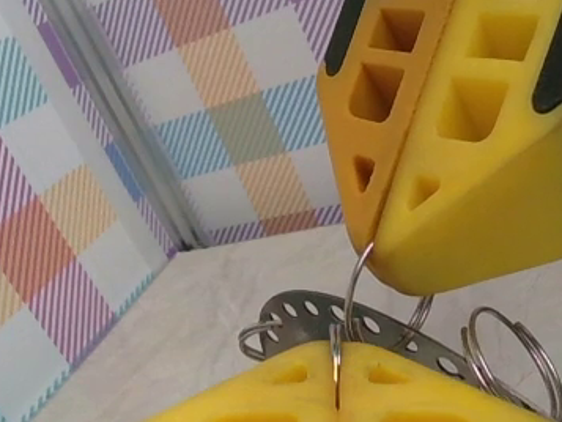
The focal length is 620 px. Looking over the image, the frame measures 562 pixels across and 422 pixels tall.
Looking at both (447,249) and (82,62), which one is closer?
(447,249)

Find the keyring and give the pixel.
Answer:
(354, 279)

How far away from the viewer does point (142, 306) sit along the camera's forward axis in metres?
0.773

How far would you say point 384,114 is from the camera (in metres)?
0.116

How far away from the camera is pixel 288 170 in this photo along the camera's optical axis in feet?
2.729

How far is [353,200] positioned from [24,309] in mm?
686

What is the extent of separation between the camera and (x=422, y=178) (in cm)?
9.6

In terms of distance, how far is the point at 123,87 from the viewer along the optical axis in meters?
0.849

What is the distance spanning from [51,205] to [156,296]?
16.7 centimetres

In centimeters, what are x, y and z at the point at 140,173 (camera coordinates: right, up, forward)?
(-19.6, 5.4, 89.1)

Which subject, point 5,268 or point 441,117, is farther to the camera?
point 5,268

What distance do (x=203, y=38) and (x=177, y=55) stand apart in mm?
49

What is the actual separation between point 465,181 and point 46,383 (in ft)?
2.363

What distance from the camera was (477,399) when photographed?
7.3 cm

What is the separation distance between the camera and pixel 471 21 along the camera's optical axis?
0.096 m

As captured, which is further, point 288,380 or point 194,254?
point 194,254

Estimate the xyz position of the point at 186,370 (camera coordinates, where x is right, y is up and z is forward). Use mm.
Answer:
(-87, -149, 609)

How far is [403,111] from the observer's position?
0.332 ft
